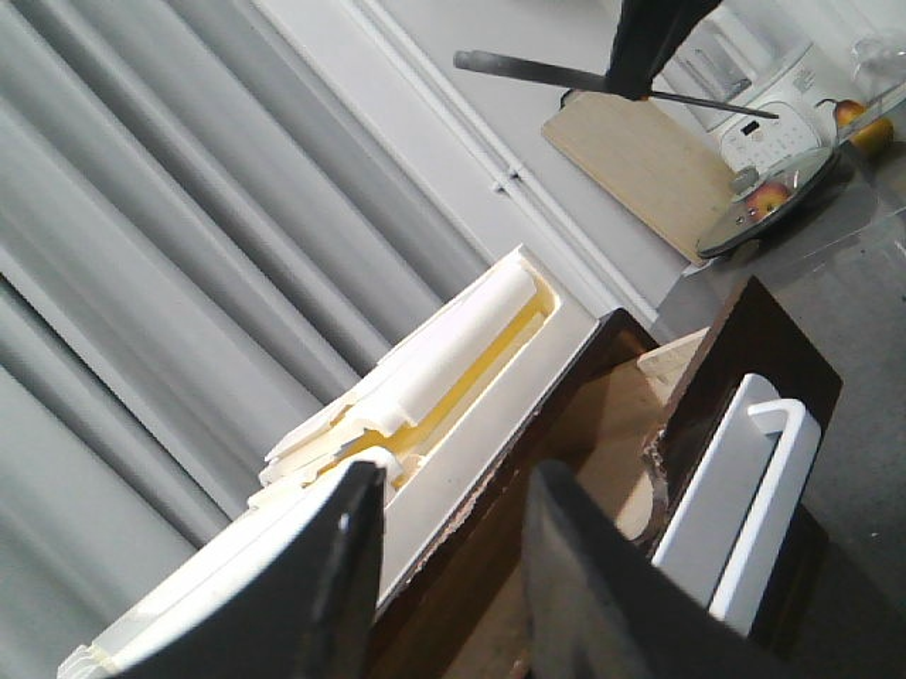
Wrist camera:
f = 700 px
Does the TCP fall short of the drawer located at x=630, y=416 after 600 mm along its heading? Nope
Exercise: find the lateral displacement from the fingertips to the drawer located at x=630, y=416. Right 122 mm
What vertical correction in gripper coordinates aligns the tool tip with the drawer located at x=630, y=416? Down 155 mm
